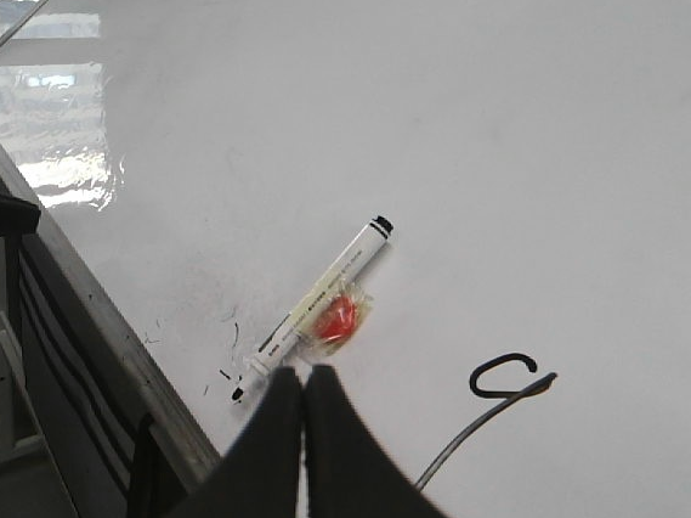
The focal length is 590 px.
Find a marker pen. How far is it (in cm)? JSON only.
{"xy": [377, 231], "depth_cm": 35.9}
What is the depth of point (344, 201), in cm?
40.0
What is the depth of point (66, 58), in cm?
70.5
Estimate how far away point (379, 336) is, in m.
0.337
